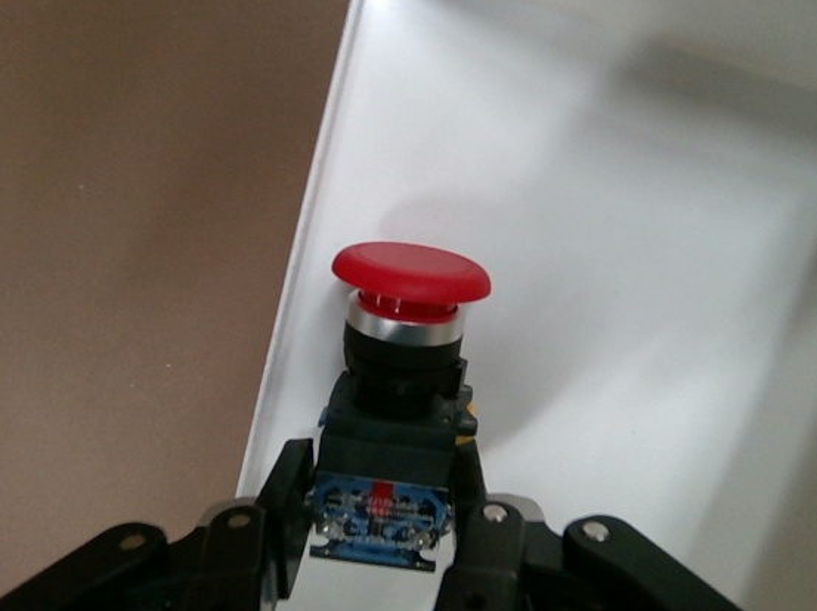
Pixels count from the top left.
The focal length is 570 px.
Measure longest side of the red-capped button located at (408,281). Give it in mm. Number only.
36
